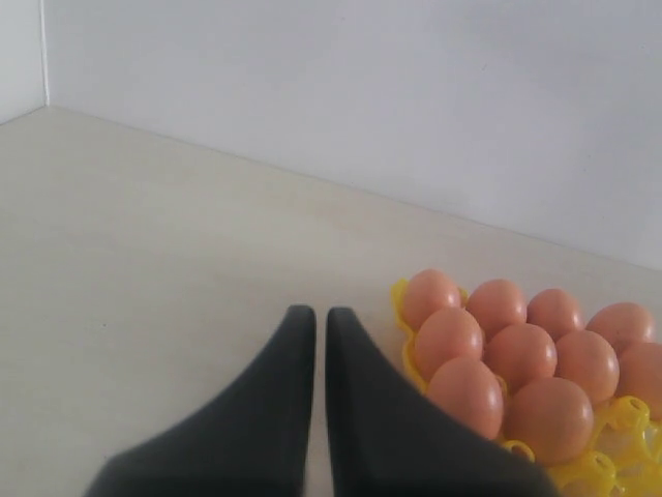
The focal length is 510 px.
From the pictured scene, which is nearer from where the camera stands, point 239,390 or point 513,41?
point 239,390

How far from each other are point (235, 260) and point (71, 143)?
28.0 cm

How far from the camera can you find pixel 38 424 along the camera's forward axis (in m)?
0.294

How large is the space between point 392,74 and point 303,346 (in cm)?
51.1

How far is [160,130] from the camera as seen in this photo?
2.142 feet

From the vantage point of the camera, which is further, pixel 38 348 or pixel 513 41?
pixel 513 41

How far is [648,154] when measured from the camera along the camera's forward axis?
55.3 centimetres

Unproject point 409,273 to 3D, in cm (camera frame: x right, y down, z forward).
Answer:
(7.8, 4.7, 50.1)

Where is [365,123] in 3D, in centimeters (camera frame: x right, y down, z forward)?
(4.2, -11.9, 59.5)

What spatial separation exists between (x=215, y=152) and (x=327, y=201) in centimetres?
16.6

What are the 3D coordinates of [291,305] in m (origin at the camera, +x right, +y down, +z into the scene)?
(-0.031, 0.066, 0.418)

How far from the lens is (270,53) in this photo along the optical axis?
0.576 m

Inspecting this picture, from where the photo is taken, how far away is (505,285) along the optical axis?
0.404 metres

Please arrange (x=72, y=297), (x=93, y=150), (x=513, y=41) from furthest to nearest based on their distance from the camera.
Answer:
(x=93, y=150), (x=513, y=41), (x=72, y=297)

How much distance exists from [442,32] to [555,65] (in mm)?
121

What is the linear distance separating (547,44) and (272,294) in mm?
371

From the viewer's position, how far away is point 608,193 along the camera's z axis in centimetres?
58.1

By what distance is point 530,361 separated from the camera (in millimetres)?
340

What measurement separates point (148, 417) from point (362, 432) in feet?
0.942

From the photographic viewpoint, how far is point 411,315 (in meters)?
0.392

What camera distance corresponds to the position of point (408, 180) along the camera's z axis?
2.033 ft

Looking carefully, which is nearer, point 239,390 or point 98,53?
point 239,390

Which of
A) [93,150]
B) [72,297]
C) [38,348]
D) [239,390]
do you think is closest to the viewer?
[239,390]
